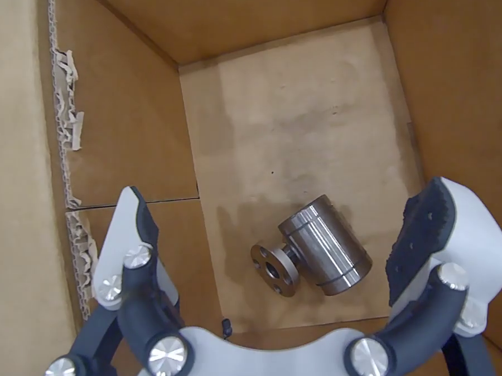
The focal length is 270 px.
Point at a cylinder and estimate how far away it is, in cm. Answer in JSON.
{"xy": [318, 234], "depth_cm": 21.3}
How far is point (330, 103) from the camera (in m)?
0.260
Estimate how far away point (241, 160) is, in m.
0.273
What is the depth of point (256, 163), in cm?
27.1
